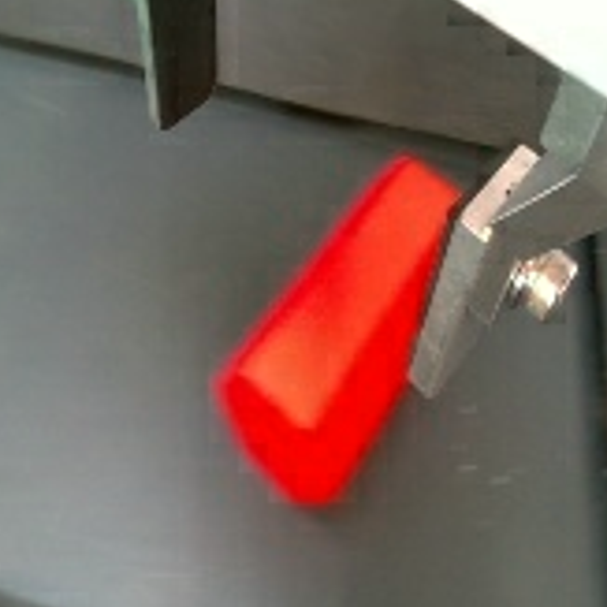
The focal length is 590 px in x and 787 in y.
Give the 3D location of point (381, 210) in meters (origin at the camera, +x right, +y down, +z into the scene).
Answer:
(0.029, -0.026, 0.225)

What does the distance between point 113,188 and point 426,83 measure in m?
0.16

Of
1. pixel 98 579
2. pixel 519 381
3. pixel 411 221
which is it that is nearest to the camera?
pixel 98 579

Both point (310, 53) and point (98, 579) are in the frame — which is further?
point (310, 53)

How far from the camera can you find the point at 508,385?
0.810 ft

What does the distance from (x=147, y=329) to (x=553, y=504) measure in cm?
16.8

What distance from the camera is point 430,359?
0.13m

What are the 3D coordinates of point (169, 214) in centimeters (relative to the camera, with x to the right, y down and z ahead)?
(-6.3, -3.2, 27.2)

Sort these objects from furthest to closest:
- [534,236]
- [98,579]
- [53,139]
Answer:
1. [53,139]
2. [98,579]
3. [534,236]

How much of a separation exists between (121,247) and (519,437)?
18.0 centimetres

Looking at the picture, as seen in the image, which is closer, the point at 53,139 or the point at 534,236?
the point at 534,236

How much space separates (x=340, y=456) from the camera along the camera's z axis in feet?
0.63

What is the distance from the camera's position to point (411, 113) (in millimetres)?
299

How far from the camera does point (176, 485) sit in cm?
21.3

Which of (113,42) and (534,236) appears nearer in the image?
(534,236)

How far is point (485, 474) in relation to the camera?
0.746 feet

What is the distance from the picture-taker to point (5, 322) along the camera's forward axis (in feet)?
0.78

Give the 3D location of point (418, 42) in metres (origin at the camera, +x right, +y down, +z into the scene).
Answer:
(0.056, -0.096, 0.293)

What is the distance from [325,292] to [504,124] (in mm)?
143

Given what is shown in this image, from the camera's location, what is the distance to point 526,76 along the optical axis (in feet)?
0.96

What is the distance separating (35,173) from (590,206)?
0.25 metres

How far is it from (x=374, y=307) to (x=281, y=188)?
10.0 cm

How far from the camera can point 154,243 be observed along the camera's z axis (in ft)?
0.86
